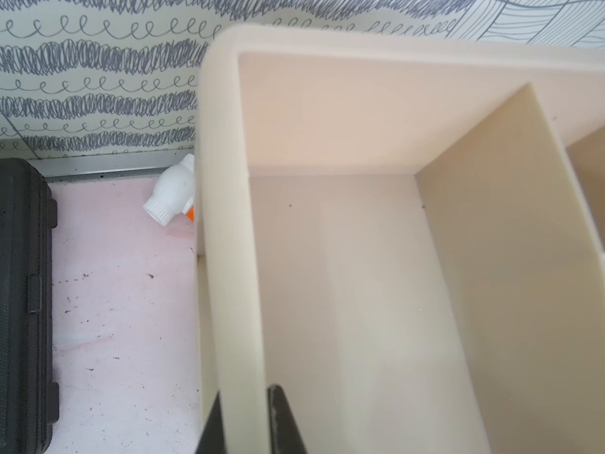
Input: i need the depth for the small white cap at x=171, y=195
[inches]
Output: 12.3 inches
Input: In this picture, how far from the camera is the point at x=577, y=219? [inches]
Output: 4.6 inches
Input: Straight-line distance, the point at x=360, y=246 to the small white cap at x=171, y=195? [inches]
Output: 8.7 inches
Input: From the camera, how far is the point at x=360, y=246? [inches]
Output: 6.4 inches
